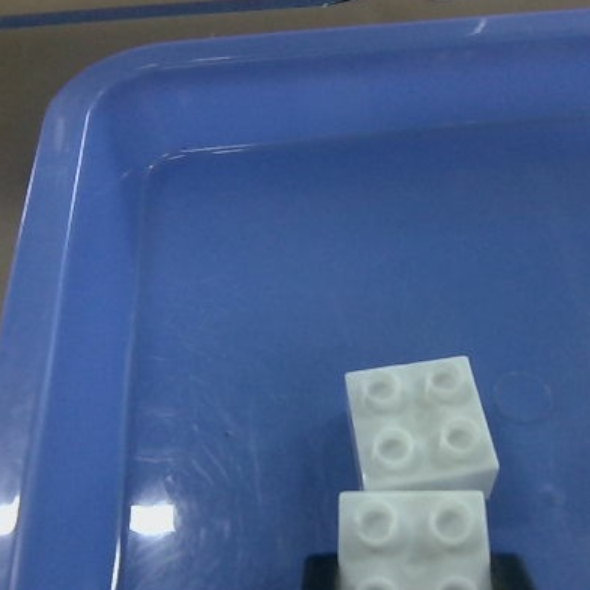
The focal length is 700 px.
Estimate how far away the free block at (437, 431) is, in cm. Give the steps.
Physical size ≈ 3.2 cm
Opposite edges: (355, 443), (486, 424)
Size in the image = √((486 - 355)² + (443 - 424)²) = 132 px
Depth = focal length · physical size / size in the image = 700 · 3.2 / 132 = 17.0 cm
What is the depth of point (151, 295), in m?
0.22
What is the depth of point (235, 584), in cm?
16.8
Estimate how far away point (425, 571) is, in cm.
14.4
